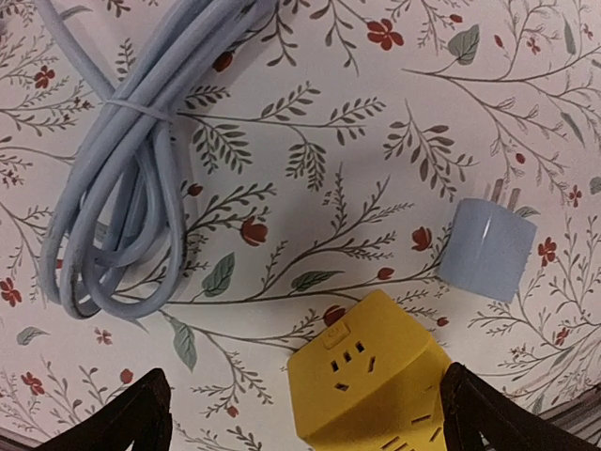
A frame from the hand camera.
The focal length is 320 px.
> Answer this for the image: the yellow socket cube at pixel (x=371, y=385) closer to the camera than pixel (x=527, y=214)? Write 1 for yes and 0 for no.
1
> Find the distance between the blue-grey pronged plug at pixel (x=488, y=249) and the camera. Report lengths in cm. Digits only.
12.8
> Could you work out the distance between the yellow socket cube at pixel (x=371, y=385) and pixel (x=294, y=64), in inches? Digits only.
5.3
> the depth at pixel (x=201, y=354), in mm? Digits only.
146
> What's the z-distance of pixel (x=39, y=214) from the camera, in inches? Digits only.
5.1
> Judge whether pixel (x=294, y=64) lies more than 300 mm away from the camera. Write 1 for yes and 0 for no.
0
